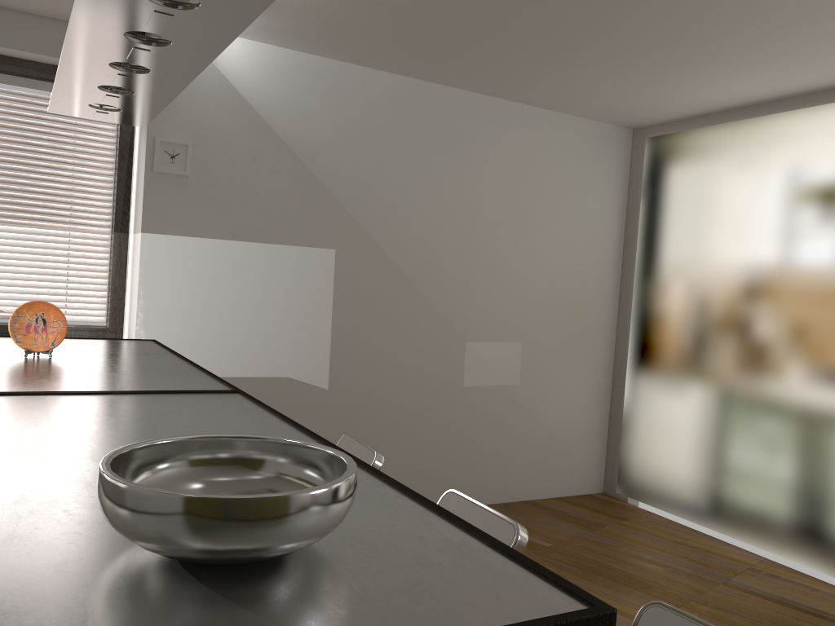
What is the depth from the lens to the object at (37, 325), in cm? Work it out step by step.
Edge pixels: (8, 327), (67, 327)
Real span parallel to the image plane ≈ 20.6 cm
Span in pixels = 67 - 8 = 59 px
Focal length ≈ 720 px
Depth = focal length × real span / span in pixels = 720 × 20.6 / 59 = 251.4 cm
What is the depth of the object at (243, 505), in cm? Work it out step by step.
Edge pixels: (99, 497), (353, 497)
Real span parallel to the image plane ≈ 31.9 cm
Span in pixels = 353 - 99 = 254 px
Depth = focal length × real span / span in pixels = 720 × 31.9 / 254 = 90.4 cm
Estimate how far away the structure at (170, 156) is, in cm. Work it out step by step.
Edge pixels: (172, 140), (172, 174)
Real span parallel to the image plane ≈ 18.1 cm
Span in pixels = 174 - 140 = 34 px
Depth = focal length × real span / span in pixels = 720 × 18.1 / 34 = 383.3 cm
